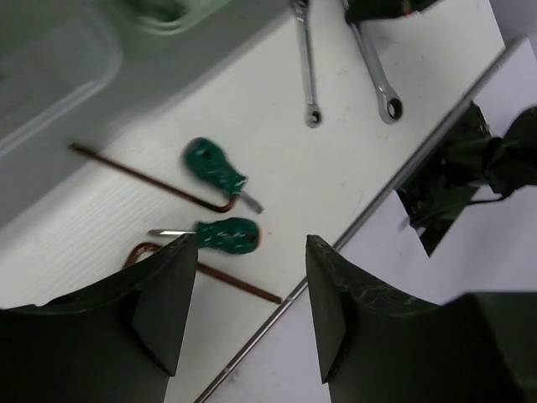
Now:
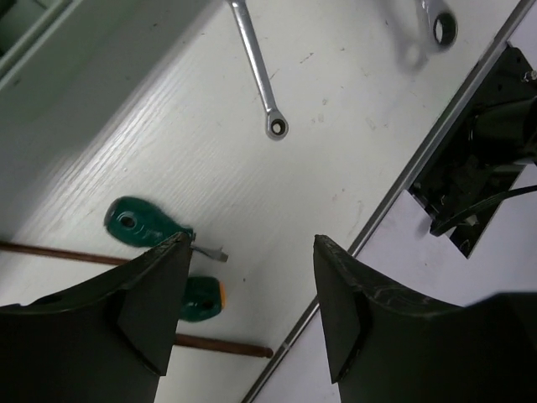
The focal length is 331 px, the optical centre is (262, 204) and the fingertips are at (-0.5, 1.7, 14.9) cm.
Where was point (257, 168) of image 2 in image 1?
[295, 145]
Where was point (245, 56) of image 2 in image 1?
[299, 59]
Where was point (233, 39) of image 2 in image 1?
[294, 44]
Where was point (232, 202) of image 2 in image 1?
[274, 167]
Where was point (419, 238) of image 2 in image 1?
[398, 232]
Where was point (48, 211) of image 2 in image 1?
[134, 136]
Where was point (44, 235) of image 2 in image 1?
[126, 155]
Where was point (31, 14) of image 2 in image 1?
out of view
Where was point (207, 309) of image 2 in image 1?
[249, 242]
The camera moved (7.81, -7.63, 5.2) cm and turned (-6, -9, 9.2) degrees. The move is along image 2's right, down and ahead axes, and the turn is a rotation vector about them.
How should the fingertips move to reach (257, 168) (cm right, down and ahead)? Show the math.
Same point in image 1: (295, 145)
Lens distortion: small
Without the rotation = (295, 145) rotated by (6, 9, -9.2) degrees = (337, 97)
Disparity in x = 337 - 257 = 80 px
Pixels from centre = 337 - 262 = 75 px
Depth = (focal length × move right - pixels from centre × move ahead) / disparity = (331 × 7.81 - 75 × 5.2) / 80 = (2585.11 - 390) / 80 = 2195.11 / 80 = 27.4 cm
Right of the camera = (x - centre x) × depth / focal length = (257 - 262) × 27.4 / 331 = -0.4 cm
Down from the camera = (y - centre y) × depth / focal length = (168 - 204) × 27.4 / 331 = -3.0 cm
From the fingertips = (right, down, depth) - fingertips = (-0.4, -3.0, 27.4) - (-0.5, 1.7, 14.9) = (0.1, -4.7, 12.5) cm
If I closed now, would that point be between the fingertips? no
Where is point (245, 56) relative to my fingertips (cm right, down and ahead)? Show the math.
Same point in image 1: (299, 59)
Lens distortion: small
Without the rotation = (299, 59) rotated by (6, 9, -9.2) degrees = (328, 2)
Disparity in x = 328 - 245 = 83 px
Pixels from centre = 328 - 262 = 66 px
Depth = (focal length × move right - pixels from centre × move ahead) / disparity = (331 × 7.81 - 66 × 5.2) / 83 = (2585.11 - 343.2) / 83 = 2241.91 / 83 = 27.0 cm
Right of the camera = (x - centre x) × depth / focal length = (245 - 262) × 27.0 / 331 = -1.4 cm
Down from the camera = (y - centre y) × depth / focal length = (56 - 204) × 27.0 / 331 = -12.1 cm
From the fingertips = (right, down, depth) - fingertips = (-1.4, -12.1, 27.0) - (-0.5, 1.7, 14.9) = (-0.9, -13.8, 12.1) cm
If I closed now, would that point be between the fingertips? no
